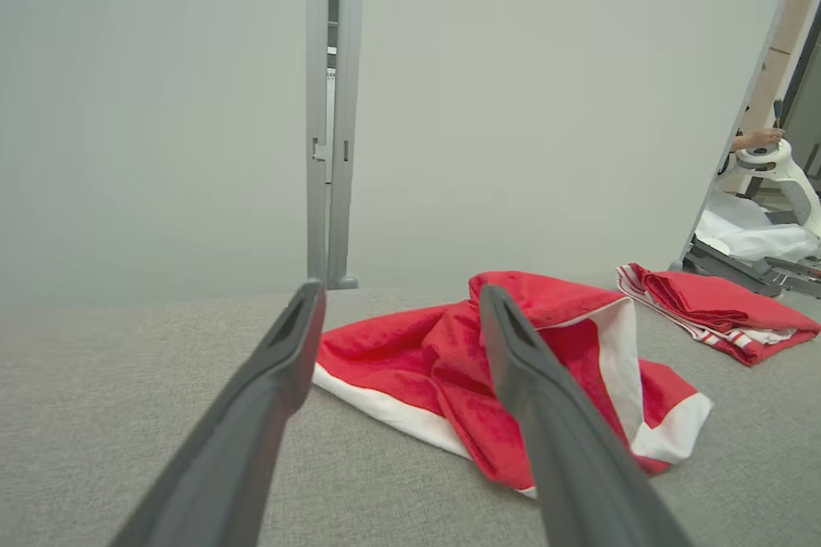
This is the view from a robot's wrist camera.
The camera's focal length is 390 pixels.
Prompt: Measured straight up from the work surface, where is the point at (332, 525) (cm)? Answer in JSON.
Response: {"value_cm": 0.0}

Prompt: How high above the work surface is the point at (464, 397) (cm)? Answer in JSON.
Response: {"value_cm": 2.7}

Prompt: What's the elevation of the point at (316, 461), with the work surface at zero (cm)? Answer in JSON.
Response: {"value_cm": 0.0}

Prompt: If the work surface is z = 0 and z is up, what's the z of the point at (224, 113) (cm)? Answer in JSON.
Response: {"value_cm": 16.3}

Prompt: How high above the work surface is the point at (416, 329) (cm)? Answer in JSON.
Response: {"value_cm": 3.7}

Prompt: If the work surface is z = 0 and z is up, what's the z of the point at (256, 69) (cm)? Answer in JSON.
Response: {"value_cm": 22.9}

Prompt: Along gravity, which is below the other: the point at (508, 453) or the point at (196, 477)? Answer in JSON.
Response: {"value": "point at (508, 453)"}

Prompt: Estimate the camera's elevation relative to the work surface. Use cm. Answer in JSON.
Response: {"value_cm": 21.4}

